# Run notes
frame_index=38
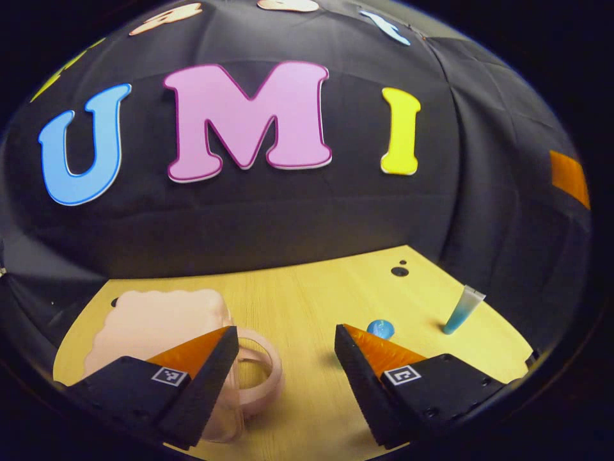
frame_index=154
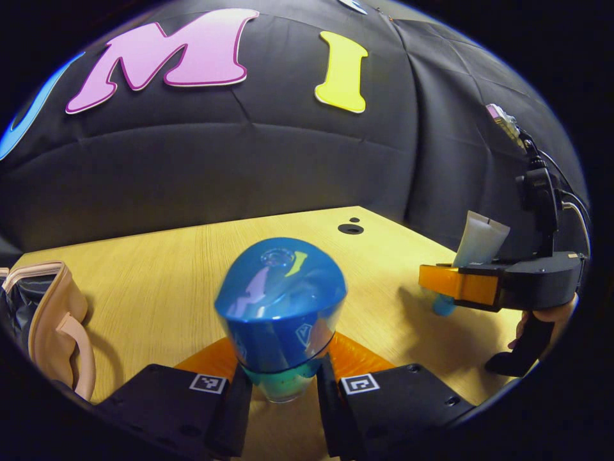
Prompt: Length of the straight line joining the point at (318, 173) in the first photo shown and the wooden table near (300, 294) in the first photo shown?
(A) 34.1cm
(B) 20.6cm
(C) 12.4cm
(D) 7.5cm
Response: (A)

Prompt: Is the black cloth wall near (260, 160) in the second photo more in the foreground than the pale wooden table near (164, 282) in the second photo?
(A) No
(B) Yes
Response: (A)

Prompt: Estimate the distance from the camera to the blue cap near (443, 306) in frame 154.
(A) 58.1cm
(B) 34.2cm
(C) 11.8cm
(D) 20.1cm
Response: (D)

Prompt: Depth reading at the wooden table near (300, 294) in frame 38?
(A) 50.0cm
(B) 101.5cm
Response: (A)

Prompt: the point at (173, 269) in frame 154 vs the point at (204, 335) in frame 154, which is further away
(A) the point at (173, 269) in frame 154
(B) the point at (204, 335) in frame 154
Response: (A)

